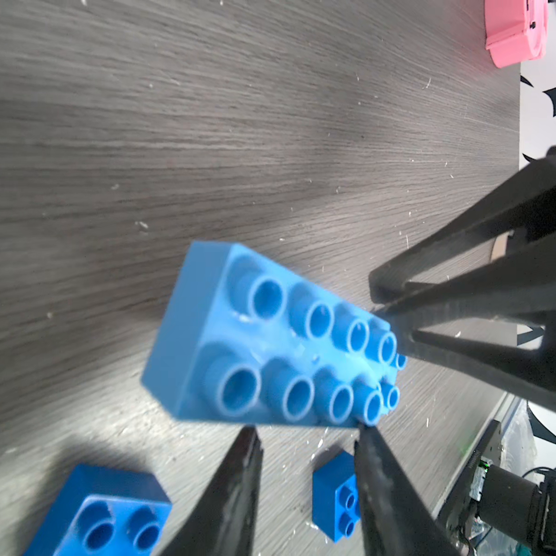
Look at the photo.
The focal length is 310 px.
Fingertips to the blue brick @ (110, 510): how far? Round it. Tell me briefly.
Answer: Measured at the fingertips, my distance to the blue brick @ (110, 510) is 0.07 meters.
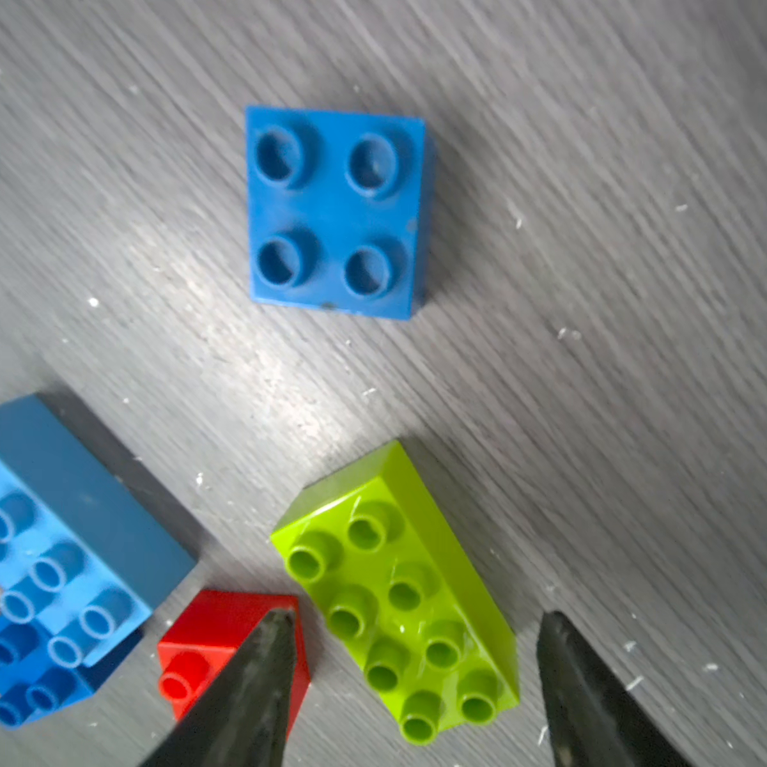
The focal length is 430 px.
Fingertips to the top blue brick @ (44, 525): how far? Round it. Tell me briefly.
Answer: Measured at the fingertips, my distance to the top blue brick @ (44, 525) is 0.10 meters.
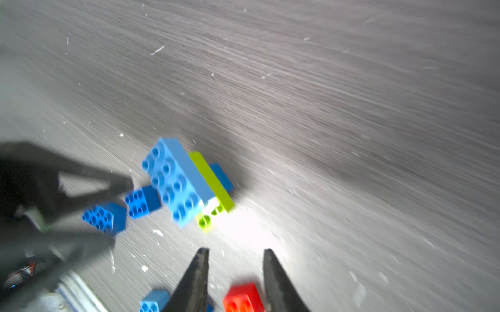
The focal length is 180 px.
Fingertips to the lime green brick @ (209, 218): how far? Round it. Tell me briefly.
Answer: Measured at the fingertips, my distance to the lime green brick @ (209, 218) is 0.06 meters.
